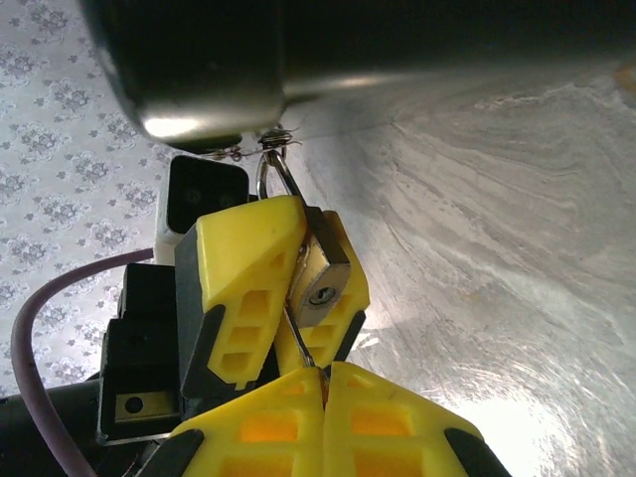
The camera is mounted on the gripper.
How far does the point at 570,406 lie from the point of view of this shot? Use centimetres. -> About 10.6 centimetres
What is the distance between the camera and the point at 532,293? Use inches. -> About 4.4 inches
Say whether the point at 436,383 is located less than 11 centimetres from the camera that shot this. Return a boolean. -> False
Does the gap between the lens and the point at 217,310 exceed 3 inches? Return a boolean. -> True
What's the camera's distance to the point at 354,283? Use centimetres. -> About 13.1 centimetres
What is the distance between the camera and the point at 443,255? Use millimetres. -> About 156 millimetres
